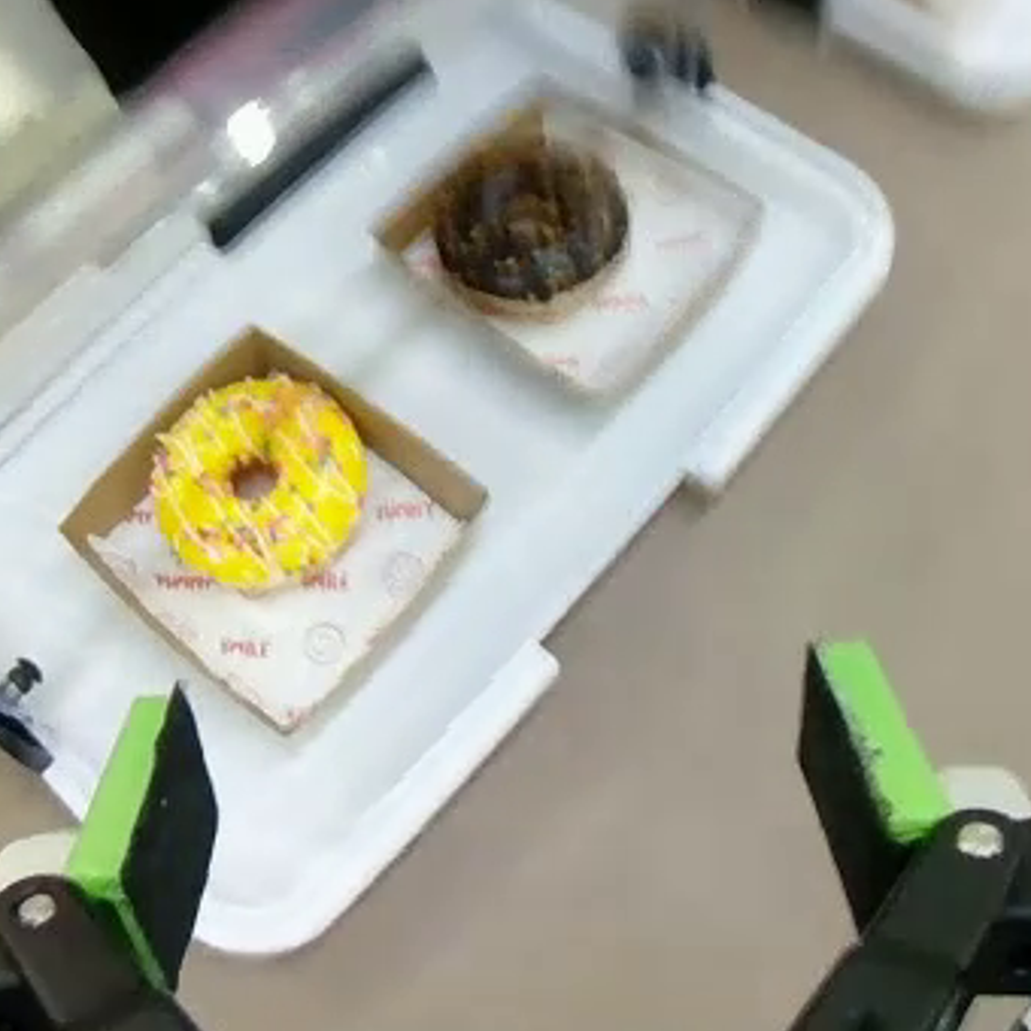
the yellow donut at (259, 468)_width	0.094 metres
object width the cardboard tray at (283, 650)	0.143 metres
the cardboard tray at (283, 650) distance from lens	0.453 metres
